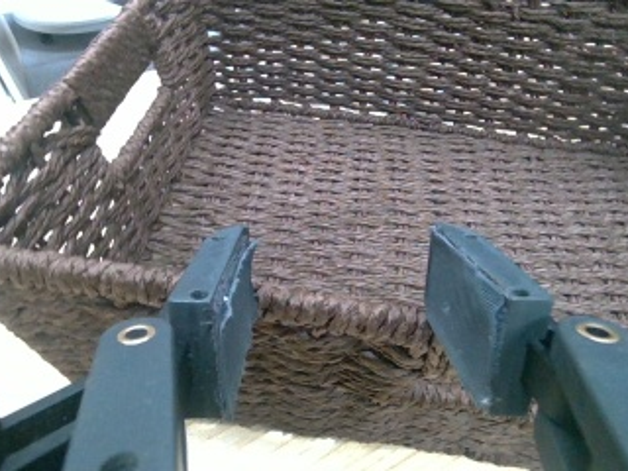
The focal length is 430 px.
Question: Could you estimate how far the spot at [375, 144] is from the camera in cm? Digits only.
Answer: 32.2

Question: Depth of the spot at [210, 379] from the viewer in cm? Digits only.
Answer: 7.6

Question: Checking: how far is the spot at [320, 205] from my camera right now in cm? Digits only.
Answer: 28.6

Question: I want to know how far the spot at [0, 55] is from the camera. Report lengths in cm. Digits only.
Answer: 117.1

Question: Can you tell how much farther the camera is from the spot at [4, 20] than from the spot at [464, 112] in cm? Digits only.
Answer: 119.2

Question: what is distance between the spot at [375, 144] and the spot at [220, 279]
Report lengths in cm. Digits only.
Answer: 26.0

